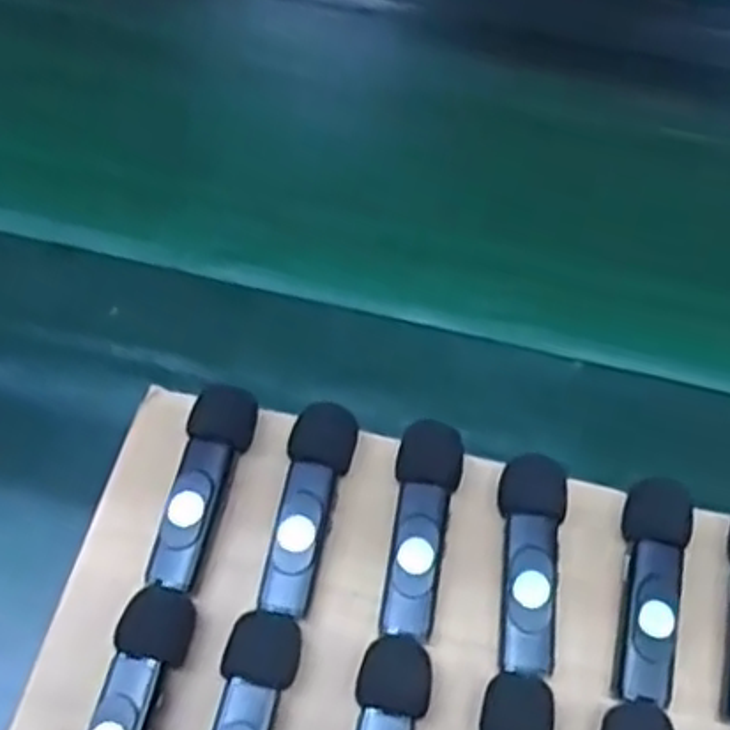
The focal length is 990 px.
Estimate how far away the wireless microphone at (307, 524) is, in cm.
29.5
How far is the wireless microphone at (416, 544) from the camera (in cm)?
29.5
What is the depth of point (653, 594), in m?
0.28
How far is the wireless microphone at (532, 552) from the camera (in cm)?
29.0
